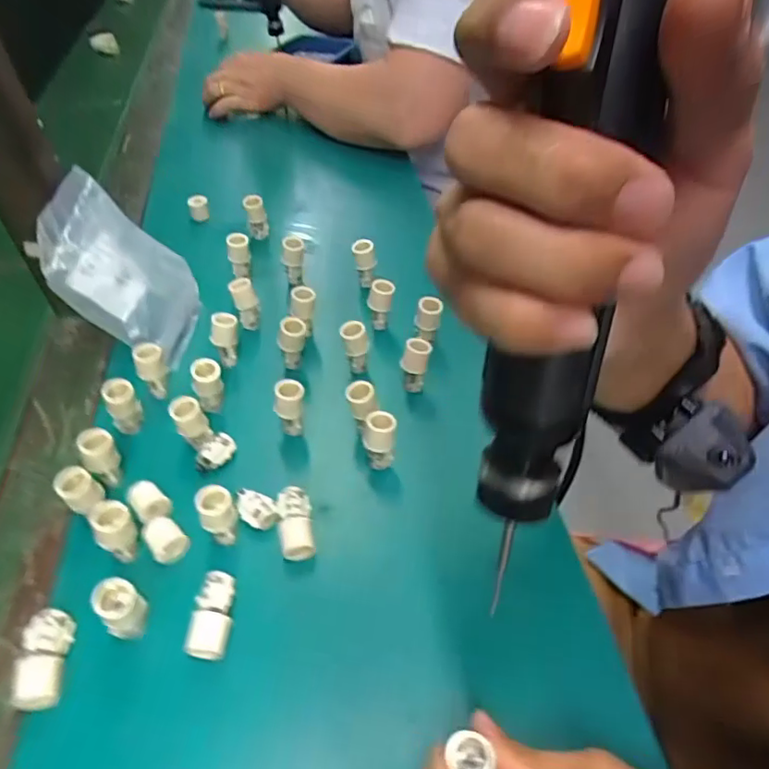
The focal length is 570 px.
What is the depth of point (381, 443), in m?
0.365
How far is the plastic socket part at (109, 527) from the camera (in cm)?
32.5
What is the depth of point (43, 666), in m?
0.283
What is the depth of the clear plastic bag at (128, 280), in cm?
44.9
